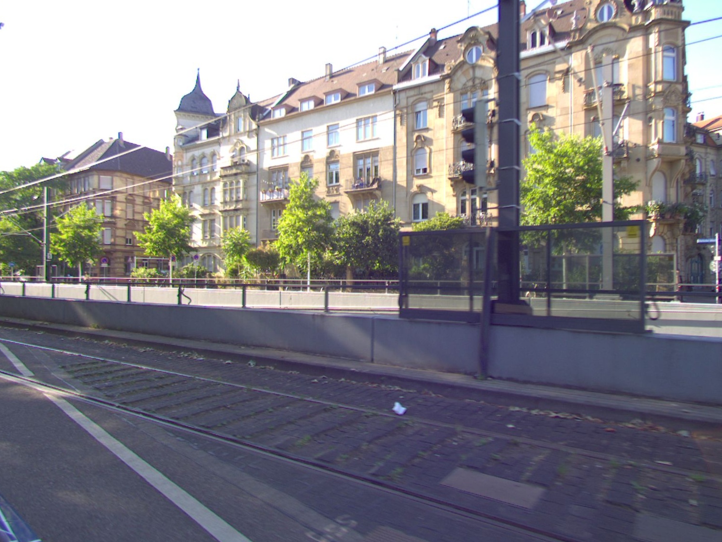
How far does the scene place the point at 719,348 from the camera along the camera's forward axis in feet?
15.1

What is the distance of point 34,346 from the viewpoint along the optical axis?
1024 centimetres

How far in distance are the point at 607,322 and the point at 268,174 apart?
4472 cm

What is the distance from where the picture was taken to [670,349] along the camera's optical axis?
4816mm

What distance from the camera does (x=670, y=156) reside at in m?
27.6

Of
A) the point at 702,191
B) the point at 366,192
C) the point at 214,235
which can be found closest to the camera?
the point at 366,192

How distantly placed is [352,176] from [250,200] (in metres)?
12.8

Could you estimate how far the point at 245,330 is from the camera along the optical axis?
8.60 metres

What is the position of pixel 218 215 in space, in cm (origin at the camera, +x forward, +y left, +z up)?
(5151, 1531, 583)

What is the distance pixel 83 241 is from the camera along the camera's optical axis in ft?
162

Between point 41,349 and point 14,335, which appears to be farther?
point 14,335

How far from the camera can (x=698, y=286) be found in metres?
4.79

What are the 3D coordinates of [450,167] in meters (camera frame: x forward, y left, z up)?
(35.32, -6.69, 7.48)

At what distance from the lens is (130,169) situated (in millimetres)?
72199

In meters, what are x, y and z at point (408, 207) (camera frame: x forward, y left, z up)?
(37.78, -3.81, 4.91)

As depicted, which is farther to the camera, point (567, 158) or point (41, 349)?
point (567, 158)

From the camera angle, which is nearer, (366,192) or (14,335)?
(14,335)

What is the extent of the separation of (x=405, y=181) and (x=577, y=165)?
62.6ft

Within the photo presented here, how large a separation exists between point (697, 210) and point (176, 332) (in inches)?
1648

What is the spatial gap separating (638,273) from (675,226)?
92.0ft

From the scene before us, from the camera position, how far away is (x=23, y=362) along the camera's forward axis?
8215 millimetres

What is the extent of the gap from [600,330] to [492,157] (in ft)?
7.33

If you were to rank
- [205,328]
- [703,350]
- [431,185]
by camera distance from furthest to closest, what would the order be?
[431,185], [205,328], [703,350]
